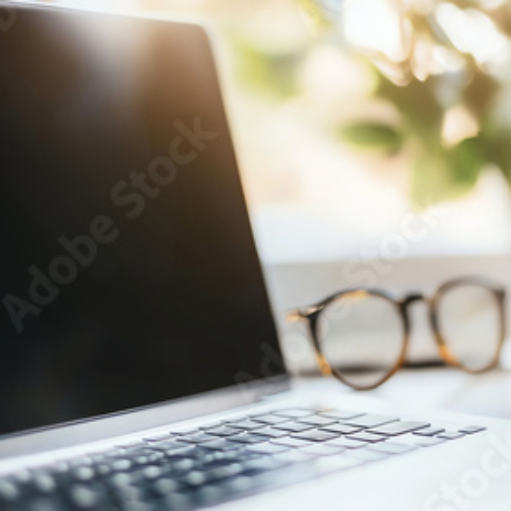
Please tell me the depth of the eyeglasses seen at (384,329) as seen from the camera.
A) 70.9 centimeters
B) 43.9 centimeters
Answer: A
